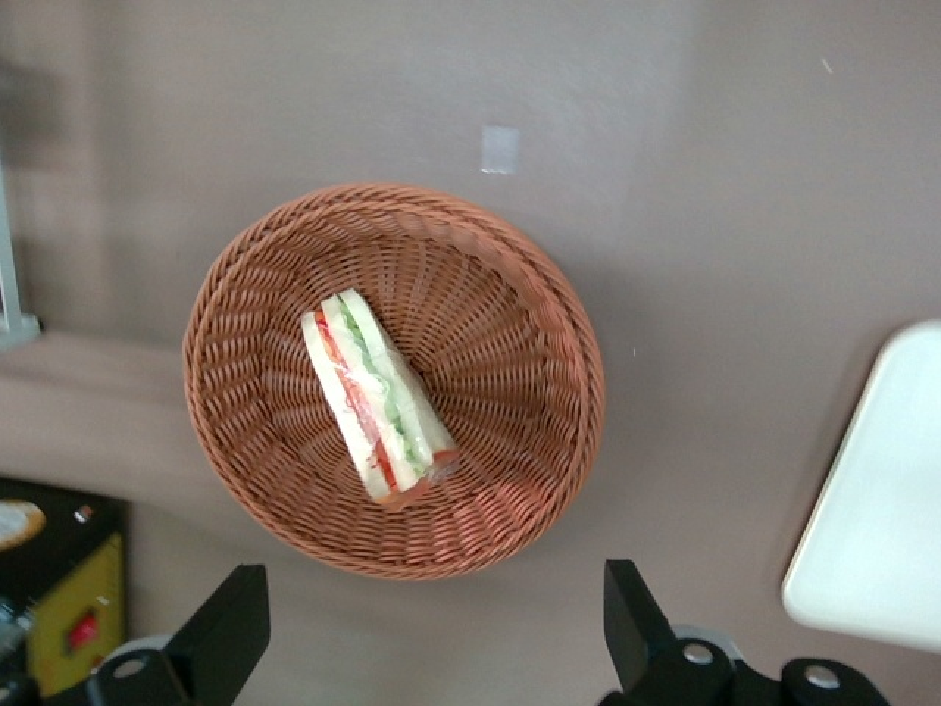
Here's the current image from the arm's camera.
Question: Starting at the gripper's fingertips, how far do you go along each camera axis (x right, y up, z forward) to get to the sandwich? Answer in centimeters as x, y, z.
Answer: (-3.2, 0.3, 17.4)

